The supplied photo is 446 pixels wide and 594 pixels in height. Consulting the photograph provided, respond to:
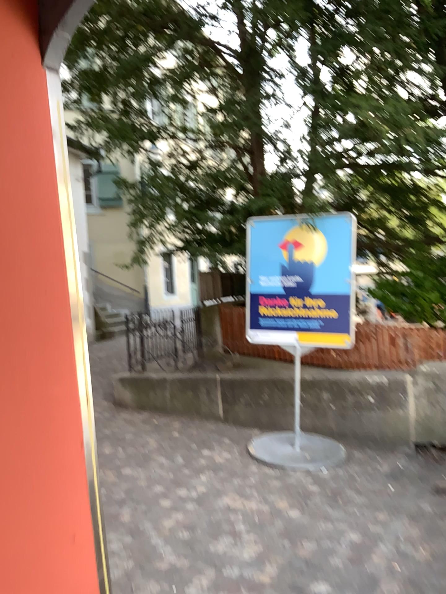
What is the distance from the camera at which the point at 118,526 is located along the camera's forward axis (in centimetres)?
339

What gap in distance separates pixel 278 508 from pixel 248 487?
0.45 m

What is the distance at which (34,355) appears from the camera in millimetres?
878

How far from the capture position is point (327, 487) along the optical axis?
403 centimetres

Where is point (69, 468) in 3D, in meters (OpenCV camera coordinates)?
(-0.29, 0.32, 0.93)

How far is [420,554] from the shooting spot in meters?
2.89

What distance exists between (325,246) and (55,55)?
3.95 m

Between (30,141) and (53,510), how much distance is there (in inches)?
26.1

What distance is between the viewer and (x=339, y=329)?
4.70 metres

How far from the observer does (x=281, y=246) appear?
481 cm

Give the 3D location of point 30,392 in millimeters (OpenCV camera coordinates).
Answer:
(-336, 168, 866)

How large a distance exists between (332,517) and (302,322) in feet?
6.01

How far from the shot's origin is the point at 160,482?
414 cm

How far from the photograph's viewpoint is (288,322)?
4.82 metres

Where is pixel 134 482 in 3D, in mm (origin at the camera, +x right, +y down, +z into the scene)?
(-743, 1564, 4156)

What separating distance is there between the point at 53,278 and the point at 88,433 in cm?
31

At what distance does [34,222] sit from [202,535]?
2.88m

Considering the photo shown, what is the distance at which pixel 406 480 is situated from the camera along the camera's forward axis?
4.14m
